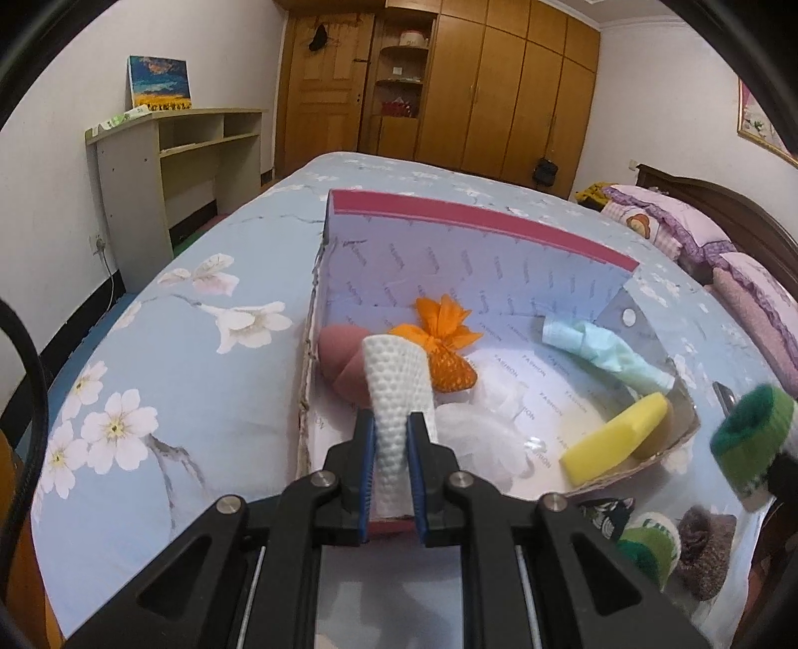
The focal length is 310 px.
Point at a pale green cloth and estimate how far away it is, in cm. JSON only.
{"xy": [604, 352], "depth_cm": 18.7}
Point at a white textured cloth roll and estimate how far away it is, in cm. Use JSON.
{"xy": [397, 385], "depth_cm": 12.2}
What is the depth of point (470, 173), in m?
2.354
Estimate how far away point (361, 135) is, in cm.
254.0
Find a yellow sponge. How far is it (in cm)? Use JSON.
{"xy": [616, 437], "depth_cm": 12.2}
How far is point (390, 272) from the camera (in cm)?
21.3
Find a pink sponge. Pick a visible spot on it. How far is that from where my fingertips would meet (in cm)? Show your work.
Where the fingertips would meet: pixel (385, 420), depth ≈ 13.1 cm
Pink sponge: pixel (342, 360), depth ≈ 15.2 cm
Ahead = object depth − fingertip depth = 15.2 − 13.1 = 2.1 cm
Right of the fingertips ≈ -2.2 cm
Down from the fingertips ≈ -2.5 cm
Distance = √(ahead² + right² + down²) = √(2.1² + (-2.2)² + (-2.5)²) = 3.9 cm
